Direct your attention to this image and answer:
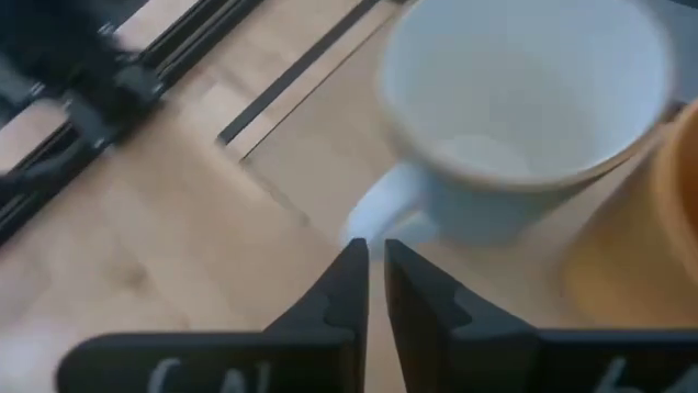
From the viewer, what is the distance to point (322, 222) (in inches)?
9.46

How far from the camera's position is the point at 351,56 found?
0.285 meters

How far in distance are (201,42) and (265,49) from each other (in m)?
0.100

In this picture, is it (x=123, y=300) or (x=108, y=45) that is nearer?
(x=123, y=300)

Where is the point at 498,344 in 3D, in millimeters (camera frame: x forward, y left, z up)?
(45, -19, -19)

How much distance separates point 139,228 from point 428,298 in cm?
46.3

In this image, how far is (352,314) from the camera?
63 mm

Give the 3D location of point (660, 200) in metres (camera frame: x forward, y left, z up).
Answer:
(0.092, -0.081, -0.001)

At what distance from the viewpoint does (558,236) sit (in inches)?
8.15

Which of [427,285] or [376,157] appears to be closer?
[427,285]

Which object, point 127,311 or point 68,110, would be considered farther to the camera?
point 68,110

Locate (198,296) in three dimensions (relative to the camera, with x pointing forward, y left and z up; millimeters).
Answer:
(393, 167, -111)

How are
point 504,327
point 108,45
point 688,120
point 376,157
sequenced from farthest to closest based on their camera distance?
point 108,45 > point 376,157 > point 688,120 > point 504,327

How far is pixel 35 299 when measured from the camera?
43.4 cm

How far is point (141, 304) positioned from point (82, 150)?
0.238 metres

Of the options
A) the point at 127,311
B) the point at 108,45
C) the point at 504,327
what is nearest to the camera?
the point at 504,327

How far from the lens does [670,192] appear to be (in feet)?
0.302

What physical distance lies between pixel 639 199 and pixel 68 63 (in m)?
0.544

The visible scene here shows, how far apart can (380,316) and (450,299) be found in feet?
0.968

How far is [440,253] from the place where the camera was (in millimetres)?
217

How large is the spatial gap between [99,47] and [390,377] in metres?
0.520

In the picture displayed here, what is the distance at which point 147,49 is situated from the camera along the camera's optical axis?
52.4 cm

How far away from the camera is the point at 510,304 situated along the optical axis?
200 mm
